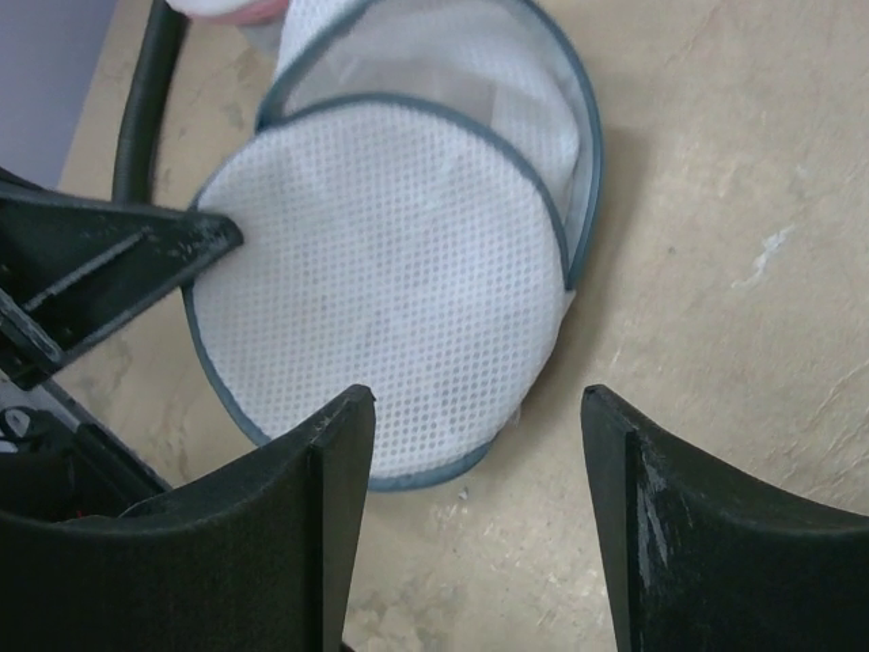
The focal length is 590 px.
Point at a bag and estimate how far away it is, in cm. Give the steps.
Pixel: (478, 400)
Edges: (215, 173), (577, 283)
Size in pixels = sqrt((577 - 215)^2 + (283 - 173)^2) = 378 px
True size: about 15.3 cm
Distance = focal length * true size / size in pixels = 590 * 15.3 / 378 = 23.9 cm
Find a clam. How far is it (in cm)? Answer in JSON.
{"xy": [387, 272], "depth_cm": 24.2}
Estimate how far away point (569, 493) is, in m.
0.240
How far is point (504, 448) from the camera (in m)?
0.261
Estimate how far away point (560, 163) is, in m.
0.237
